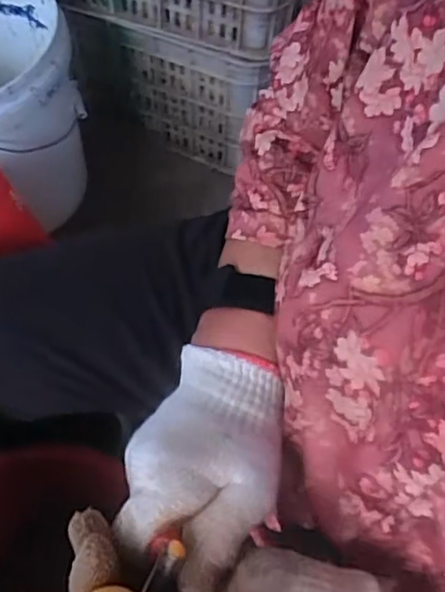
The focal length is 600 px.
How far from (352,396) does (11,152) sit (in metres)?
0.623

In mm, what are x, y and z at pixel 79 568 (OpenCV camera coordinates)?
(-66, 122, 281)

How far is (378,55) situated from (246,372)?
178mm

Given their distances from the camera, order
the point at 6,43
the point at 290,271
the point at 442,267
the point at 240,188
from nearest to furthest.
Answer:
1. the point at 442,267
2. the point at 290,271
3. the point at 240,188
4. the point at 6,43

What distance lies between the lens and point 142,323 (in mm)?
489

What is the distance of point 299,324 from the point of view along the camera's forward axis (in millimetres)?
301

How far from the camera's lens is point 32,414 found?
512 mm

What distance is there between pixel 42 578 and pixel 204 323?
41.7 cm

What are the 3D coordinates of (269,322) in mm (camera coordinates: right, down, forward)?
(25, 14, 354)

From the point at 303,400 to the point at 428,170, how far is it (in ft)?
0.435

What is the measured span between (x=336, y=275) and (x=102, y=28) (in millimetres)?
747

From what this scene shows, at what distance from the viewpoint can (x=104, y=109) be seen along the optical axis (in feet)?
3.464

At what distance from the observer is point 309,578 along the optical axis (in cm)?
28.6

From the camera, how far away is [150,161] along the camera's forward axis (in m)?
1.064

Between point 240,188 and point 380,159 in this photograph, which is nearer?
point 380,159

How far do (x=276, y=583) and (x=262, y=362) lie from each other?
0.110 meters

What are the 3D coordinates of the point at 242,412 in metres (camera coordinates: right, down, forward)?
(0.009, 0.060, 0.332)

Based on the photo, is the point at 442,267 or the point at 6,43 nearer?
the point at 442,267

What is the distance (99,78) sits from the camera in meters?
0.982

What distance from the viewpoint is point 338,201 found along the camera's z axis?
0.939ft

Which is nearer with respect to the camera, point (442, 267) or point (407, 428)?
point (442, 267)

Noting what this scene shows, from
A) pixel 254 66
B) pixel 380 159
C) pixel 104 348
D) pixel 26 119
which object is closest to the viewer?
pixel 380 159

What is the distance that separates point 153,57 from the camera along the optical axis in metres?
0.891
